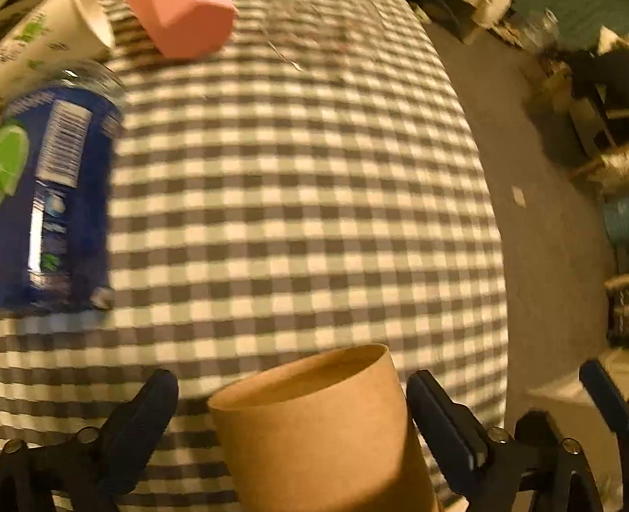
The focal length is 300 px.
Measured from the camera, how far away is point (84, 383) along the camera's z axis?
0.363 ft

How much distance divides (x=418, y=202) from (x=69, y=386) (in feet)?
0.76

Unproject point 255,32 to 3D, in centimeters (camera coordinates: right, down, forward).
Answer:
(-3.9, -17.0, 17.7)

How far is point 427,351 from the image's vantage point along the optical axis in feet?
0.55

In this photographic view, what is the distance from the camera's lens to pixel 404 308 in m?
0.17

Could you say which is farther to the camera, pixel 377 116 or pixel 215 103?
pixel 377 116

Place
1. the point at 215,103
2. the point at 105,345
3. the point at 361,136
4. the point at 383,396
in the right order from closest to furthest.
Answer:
1. the point at 383,396
2. the point at 105,345
3. the point at 215,103
4. the point at 361,136

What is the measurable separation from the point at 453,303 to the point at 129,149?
21.6 cm

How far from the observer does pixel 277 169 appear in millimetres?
160

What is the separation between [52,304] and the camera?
72 millimetres

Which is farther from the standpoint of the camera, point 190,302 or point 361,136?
point 361,136

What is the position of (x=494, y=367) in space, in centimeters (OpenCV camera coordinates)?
(13.4, 7.7, 18.1)

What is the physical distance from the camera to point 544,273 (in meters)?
0.97

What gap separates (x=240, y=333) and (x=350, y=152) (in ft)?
0.40

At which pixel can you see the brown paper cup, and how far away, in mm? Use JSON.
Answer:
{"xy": [327, 464], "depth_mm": 72}

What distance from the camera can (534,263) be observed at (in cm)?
95.1

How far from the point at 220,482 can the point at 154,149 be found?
0.19 metres

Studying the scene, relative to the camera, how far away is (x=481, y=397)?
0.17 meters
